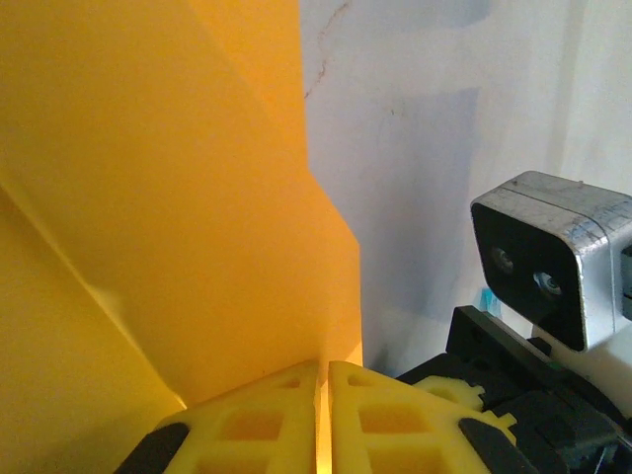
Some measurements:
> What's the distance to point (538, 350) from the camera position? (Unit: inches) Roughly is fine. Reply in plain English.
Estimated at 6 in.
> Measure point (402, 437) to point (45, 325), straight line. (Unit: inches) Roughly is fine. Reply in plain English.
Just about 2 in.
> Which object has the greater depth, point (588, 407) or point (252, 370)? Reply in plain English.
It would be point (588, 407).
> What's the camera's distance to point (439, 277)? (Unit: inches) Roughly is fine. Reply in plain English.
I'd estimate 8 in.
